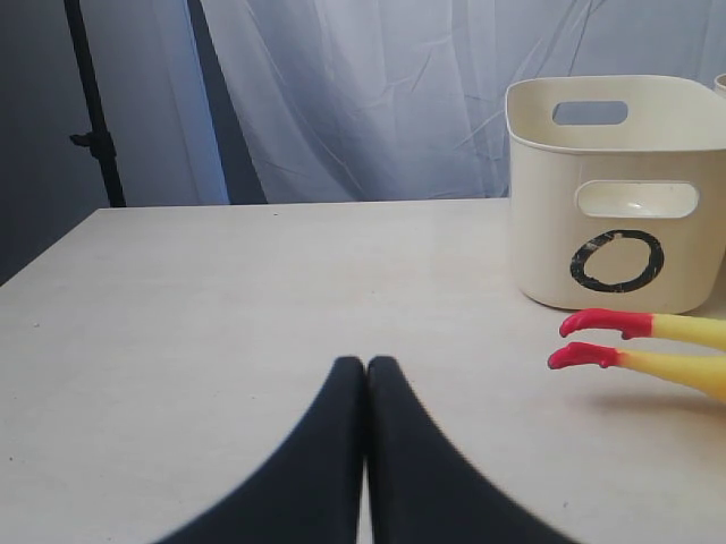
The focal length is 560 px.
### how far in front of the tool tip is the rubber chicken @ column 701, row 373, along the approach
About 19.8 cm

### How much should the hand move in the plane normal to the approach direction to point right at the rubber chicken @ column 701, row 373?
Right: 20.8 cm, down: 12.4 cm

